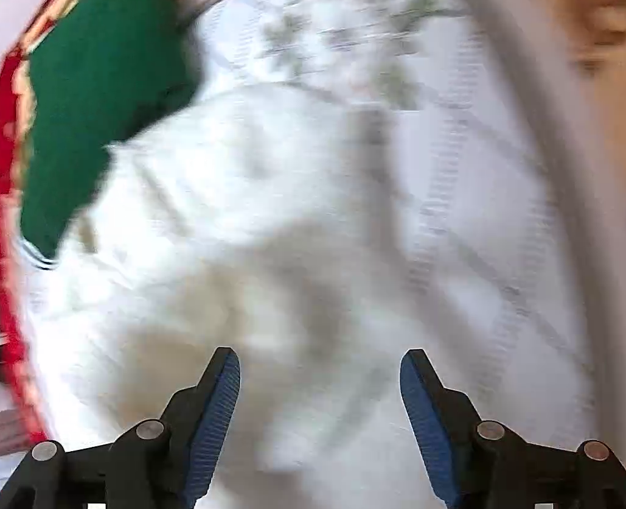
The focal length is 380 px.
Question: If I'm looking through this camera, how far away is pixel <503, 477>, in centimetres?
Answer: Approx. 5.5 cm.

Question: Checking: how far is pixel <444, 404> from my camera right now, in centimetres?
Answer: Approx. 8.2 cm.

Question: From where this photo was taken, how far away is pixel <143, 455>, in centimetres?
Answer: Approx. 6.2 cm.

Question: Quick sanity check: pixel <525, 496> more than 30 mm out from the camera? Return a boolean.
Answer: True

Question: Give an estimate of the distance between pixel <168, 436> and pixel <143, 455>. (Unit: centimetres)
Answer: Approx. 0.9 cm.

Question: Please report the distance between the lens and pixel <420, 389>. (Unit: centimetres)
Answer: Approx. 9.2 cm.

